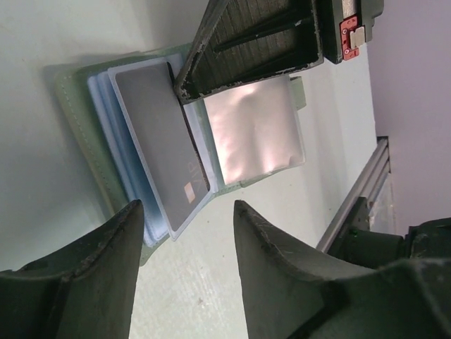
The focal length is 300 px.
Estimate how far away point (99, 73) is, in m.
0.140
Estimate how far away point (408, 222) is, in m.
0.656
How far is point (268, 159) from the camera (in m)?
0.208
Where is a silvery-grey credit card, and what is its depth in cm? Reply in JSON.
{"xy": [153, 109], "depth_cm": 16.3}
